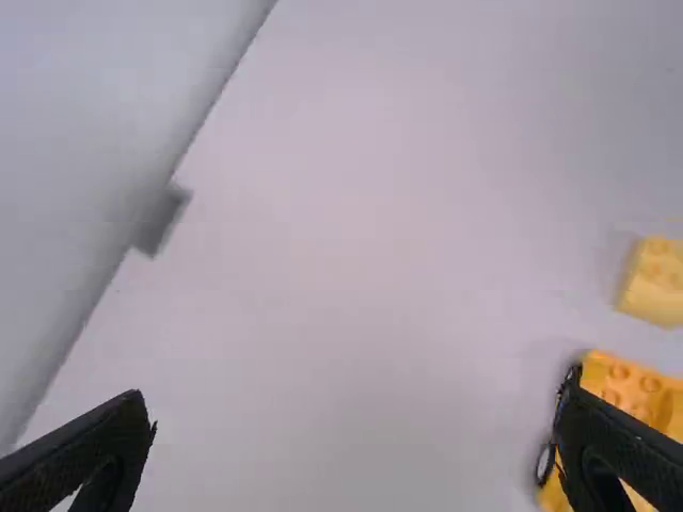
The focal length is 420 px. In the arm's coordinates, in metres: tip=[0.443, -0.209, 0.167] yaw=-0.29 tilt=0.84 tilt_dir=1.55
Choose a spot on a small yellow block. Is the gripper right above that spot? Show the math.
Small yellow block: at (653, 282)
Where the gripper would land: (437, 408)
Error right in the picture ≈ 0.133 m
Error up in the picture ≈ 0.070 m
Picture right, in the arm's axes = (cos(yaw), sin(yaw)) = (cos(-0.29), sin(-0.29)) = (0.958, -0.286)
Picture up, in the arm's axes = (-sin(yaw), cos(yaw)) = (0.286, 0.958)
Move = error right · picture right + error up · picture up = 0.133 · (0.958, -0.286) + 0.070 · (0.286, 0.958) = (0.147, 0.029) m
Target = tip + move = (0.443, -0.209) + (0.147, 0.029) = (0.590, -0.180) m
Distance to move = √(0.147² + 0.029²) = 0.150 m
Lined up (within 0.02 m)? 0.150 ≥ 0.02, so no
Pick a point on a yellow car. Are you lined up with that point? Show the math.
Yellow car: at (630, 389)
Where the gripper would land: (437, 408)
Error right in the picture ≈ 0.108 m
Error up in the picture ≈ 0.009 m
Picture right, in the arm's axes = (cos(yaw), sin(yaw)) = (cos(-0.29), sin(-0.29)) = (0.958, -0.286)
Picture up, in the arm's axes = (-sin(yaw), cos(yaw)) = (0.286, 0.958)
Move = error right · picture right + error up · picture up = 0.108 · (0.958, -0.286) + 0.009 · (0.286, 0.958) = (0.106, -0.022) m
Target = tip + move = (0.443, -0.209) + (0.106, -0.022) = (0.549, -0.231) m
Distance to move = √(0.106² + (-0.022)²) = 0.108 m
Lined up (within 0.02 m)? 0.108 ≥ 0.02, so no
